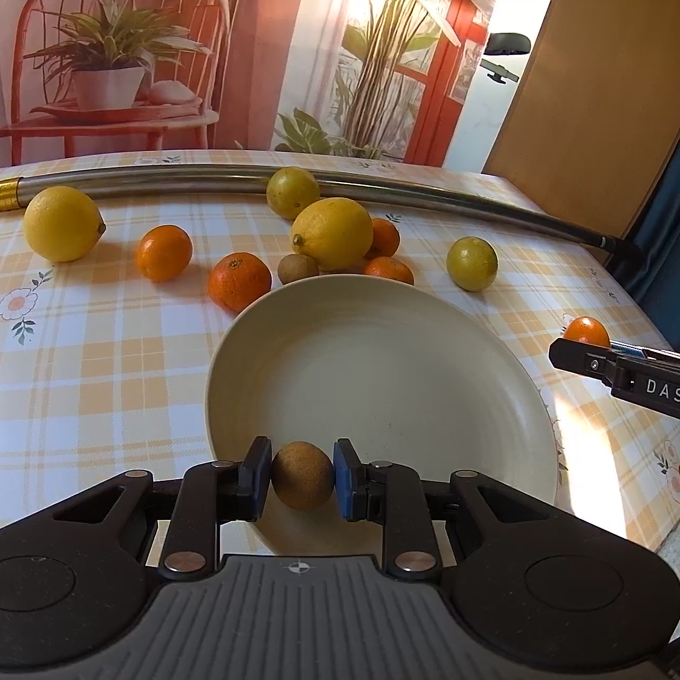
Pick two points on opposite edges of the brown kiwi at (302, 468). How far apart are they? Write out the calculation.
True span ≈ 2.5 cm
Edges: (302, 441), (302, 511)
Span in pixels = 511 - 441 = 70 px
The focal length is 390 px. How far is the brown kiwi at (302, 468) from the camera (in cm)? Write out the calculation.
Distance = focal length · true span / span in pixels = 390 · 2.5 / 70 = 13.9 cm
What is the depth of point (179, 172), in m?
0.32
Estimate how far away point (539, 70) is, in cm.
46.3
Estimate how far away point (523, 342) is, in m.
0.29
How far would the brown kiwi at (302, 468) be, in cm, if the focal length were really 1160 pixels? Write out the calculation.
Distance = focal length · true span / span in pixels = 1160 · 2.5 / 70 = 41.4 cm
